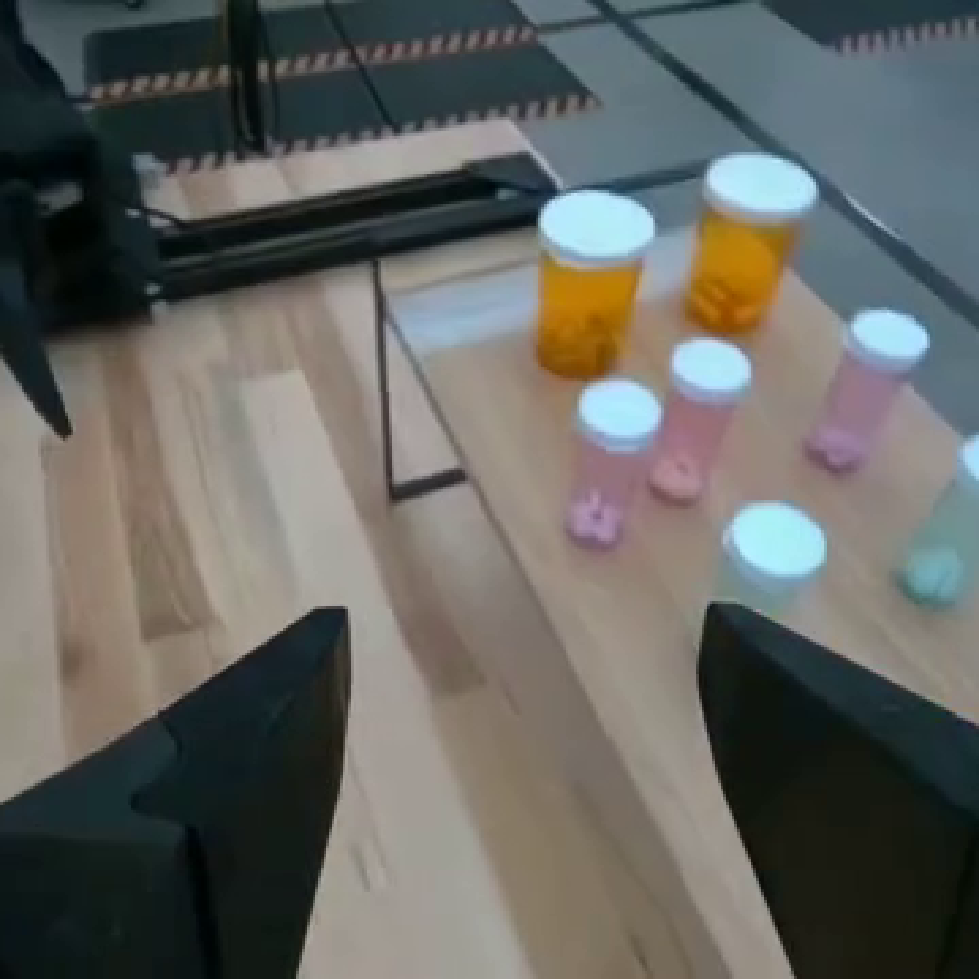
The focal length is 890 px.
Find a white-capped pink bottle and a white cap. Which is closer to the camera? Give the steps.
White-capped pink bottle: pixel (885, 335), depth ~ 30.6 cm
White cap: pixel (594, 227), depth ~ 34.3 cm
Comparison: 30.6 < 34.3
Closer: white-capped pink bottle
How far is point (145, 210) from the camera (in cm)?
70.1
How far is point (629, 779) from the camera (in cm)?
26.9
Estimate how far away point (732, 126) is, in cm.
256.5
